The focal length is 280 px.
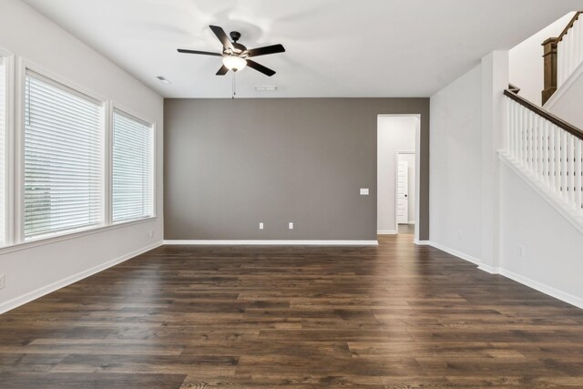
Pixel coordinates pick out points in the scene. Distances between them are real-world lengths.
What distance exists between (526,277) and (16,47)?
19.8ft

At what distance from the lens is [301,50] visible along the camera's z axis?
382 cm

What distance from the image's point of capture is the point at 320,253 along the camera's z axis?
503cm

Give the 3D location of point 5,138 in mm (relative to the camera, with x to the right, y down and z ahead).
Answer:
(-2697, -532, 2623)

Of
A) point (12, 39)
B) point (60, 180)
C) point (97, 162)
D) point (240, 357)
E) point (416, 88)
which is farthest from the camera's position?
point (416, 88)

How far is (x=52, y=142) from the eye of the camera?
3184mm

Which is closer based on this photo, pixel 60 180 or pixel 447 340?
pixel 447 340

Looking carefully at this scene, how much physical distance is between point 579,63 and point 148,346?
626cm

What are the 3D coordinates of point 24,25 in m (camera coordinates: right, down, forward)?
(-2.71, -1.72, 2.82)

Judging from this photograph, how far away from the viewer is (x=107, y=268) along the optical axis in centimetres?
401

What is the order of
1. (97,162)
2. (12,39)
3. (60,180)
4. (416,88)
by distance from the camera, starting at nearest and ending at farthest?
(12,39), (60,180), (97,162), (416,88)

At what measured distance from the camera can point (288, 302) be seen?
2.79 metres

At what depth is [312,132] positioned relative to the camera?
5.86m

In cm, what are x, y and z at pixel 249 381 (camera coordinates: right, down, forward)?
(-25, 110, 164)

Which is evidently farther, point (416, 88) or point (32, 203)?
point (416, 88)

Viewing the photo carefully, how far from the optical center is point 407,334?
7.10 ft

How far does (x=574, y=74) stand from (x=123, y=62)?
6.67m

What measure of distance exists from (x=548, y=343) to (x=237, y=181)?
5090 millimetres

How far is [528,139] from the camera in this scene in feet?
11.1

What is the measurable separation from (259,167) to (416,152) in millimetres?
3364

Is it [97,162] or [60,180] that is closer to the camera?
[60,180]

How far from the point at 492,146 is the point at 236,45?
11.9 feet

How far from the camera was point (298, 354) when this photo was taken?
1.90m
